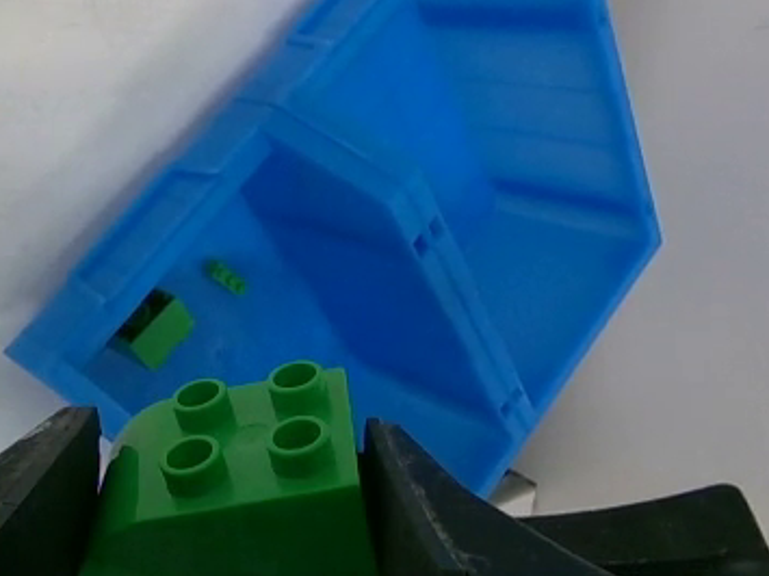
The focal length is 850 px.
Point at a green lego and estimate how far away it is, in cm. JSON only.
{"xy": [230, 503], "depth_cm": 12.1}
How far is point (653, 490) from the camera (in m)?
0.67
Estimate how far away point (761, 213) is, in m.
0.58
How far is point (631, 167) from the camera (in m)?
0.47
